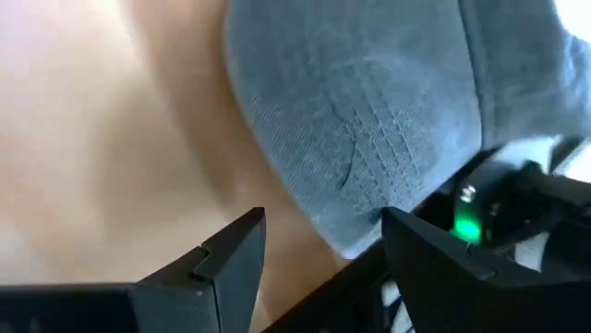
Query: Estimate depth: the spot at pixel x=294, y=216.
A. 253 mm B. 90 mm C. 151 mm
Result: C
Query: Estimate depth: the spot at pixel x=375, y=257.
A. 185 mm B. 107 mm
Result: A
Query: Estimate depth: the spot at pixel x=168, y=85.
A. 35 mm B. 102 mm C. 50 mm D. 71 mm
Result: B
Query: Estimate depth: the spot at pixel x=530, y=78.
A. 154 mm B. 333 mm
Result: A
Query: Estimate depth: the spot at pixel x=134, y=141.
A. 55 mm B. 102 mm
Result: B
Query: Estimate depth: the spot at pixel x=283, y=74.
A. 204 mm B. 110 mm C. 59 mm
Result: B
